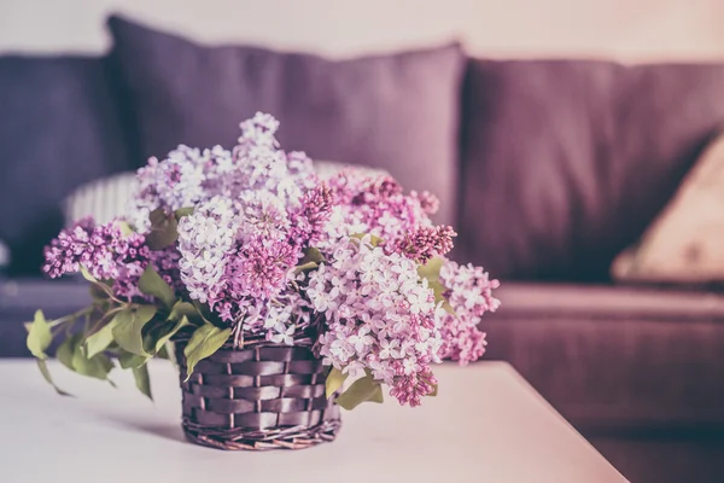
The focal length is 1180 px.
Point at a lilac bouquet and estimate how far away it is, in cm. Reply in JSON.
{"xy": [270, 273], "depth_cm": 100.5}
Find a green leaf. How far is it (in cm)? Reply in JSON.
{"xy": [204, 344], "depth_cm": 103.3}
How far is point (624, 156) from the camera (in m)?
2.29
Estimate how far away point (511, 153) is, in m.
2.32
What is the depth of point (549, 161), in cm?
230.8
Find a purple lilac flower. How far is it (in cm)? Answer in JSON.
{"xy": [377, 316], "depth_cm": 102.1}
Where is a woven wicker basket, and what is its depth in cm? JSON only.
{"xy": [257, 399], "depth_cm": 107.2}
